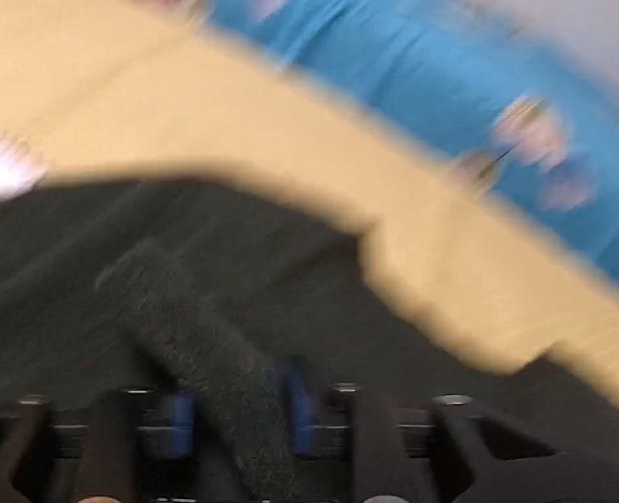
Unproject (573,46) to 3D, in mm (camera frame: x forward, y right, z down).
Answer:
(1152, 760, -561)

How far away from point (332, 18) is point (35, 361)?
2.240ft

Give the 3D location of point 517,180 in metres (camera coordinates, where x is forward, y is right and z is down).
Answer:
(0.719, 0.329, -0.109)

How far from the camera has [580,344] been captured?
0.915ft

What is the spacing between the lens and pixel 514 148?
2.283 ft

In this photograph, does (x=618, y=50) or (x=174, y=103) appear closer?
(x=174, y=103)

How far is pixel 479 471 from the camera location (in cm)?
6.5

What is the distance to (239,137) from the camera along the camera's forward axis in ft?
0.912

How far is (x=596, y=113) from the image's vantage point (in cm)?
82.5

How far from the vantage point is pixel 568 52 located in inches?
45.99

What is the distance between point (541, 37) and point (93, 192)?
1.338m

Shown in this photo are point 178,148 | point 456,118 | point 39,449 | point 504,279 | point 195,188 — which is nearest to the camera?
point 39,449

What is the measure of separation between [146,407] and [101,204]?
13.4 centimetres

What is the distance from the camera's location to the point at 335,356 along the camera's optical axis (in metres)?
0.203

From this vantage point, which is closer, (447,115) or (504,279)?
(504,279)

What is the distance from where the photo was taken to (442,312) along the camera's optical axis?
250mm

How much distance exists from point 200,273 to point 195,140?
97 millimetres

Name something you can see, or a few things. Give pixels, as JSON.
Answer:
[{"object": "dark cloth", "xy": [218, 347]}]
